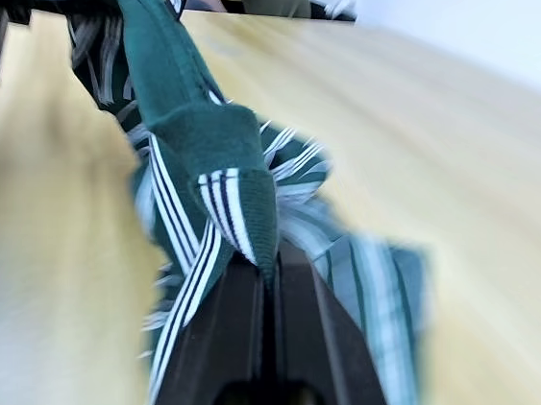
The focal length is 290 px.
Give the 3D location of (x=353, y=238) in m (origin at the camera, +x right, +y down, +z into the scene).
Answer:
(0.055, 0.024, 0.191)

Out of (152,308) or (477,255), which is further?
(477,255)

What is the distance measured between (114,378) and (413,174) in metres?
0.295

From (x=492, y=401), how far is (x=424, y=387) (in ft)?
0.121

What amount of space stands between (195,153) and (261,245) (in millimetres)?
36

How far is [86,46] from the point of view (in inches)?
7.35

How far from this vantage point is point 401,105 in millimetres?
448

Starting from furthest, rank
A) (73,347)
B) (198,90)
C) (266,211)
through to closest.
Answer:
1. (73,347)
2. (198,90)
3. (266,211)

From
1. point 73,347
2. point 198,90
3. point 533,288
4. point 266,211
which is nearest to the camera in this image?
point 266,211

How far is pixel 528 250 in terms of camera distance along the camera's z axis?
0.749ft

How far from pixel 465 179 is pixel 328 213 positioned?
7.08 inches

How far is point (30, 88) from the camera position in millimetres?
335

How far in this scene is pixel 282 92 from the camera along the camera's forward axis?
0.426m

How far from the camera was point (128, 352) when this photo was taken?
0.140 m

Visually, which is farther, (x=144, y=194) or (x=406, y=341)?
(x=144, y=194)

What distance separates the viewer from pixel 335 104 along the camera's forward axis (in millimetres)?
419

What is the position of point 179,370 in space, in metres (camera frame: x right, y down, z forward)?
(-0.018, 0.033, 0.055)

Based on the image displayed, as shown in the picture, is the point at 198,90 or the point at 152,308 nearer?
the point at 198,90

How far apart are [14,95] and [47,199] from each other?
0.633 ft

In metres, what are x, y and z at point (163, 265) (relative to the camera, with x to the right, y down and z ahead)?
(-0.066, 0.039, 0.179)

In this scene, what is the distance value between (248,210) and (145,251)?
0.136m

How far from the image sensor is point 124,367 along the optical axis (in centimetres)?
13.5

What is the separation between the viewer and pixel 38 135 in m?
0.270
